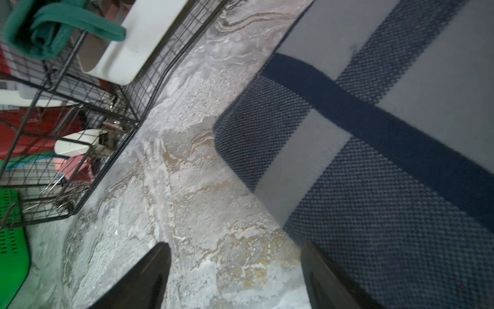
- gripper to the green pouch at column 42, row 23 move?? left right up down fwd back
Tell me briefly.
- Move the gripper 14.8 cm to the left, 11.1 cm up and 9.2 cm forward.
